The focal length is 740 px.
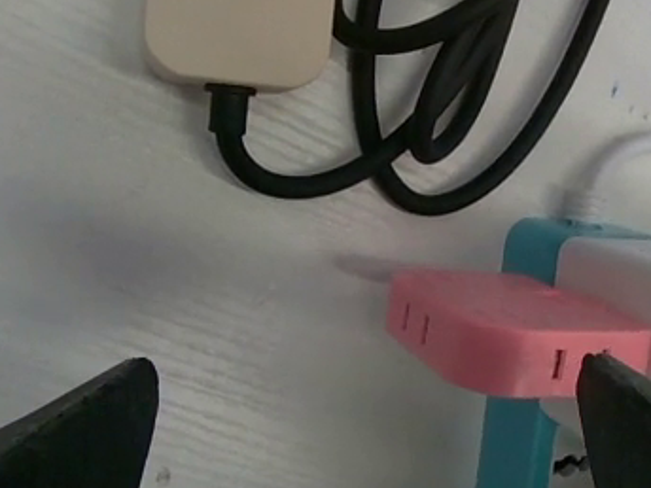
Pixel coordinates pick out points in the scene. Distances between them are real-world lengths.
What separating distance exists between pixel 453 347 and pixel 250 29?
0.299 ft

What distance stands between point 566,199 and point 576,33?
0.058m

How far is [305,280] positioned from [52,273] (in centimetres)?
7.2

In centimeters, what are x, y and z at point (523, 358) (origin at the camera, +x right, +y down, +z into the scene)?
(4.5, 2.6, 16.4)

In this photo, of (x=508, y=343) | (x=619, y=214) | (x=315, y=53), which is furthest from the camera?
(x=619, y=214)

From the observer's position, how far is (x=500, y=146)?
246 mm

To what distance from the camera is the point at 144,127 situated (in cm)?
20.9

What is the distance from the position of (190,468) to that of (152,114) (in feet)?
0.350

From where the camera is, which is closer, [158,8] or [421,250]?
[158,8]

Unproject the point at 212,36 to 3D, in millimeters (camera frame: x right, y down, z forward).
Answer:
(-27, -50, 180)

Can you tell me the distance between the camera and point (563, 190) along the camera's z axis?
0.845ft

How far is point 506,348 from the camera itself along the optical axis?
16.4 cm

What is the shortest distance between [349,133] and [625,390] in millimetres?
133

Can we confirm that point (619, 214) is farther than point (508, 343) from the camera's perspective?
Yes

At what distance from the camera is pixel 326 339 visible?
0.238 m

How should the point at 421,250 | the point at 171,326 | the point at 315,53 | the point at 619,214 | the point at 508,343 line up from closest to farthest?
the point at 508,343 < the point at 315,53 < the point at 171,326 < the point at 421,250 < the point at 619,214

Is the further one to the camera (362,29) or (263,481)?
(263,481)

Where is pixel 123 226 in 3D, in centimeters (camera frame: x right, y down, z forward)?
(-5.5, -0.5, 21.2)

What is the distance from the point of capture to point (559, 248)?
0.726 ft

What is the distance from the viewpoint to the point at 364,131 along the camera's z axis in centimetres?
22.4

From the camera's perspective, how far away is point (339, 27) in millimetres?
206

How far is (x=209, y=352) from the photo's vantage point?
0.226 meters

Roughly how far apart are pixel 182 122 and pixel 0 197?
0.051 meters
